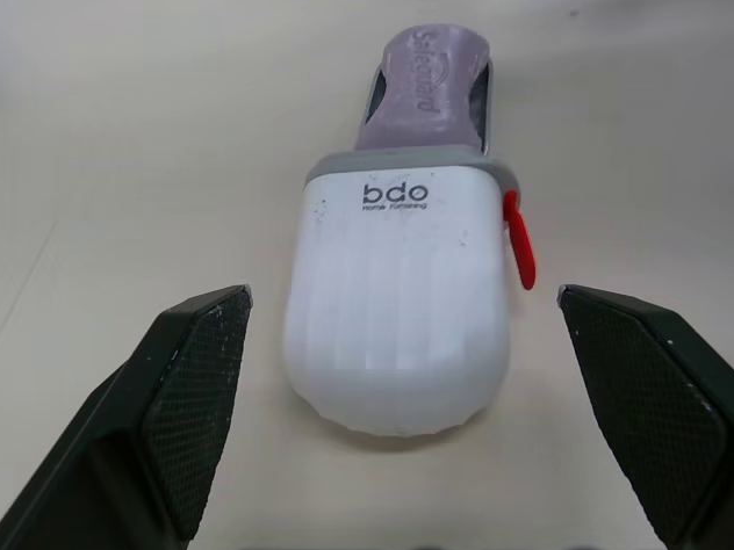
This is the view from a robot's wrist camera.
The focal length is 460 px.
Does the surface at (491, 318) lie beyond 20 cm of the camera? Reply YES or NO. NO
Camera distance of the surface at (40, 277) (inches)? About 8.0 in
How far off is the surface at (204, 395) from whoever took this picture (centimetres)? About 7.5 cm
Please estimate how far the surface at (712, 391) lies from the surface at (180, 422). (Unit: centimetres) About 7.4 cm
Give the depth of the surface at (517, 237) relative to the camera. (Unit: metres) About 0.140 m
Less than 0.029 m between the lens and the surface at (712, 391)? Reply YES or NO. NO
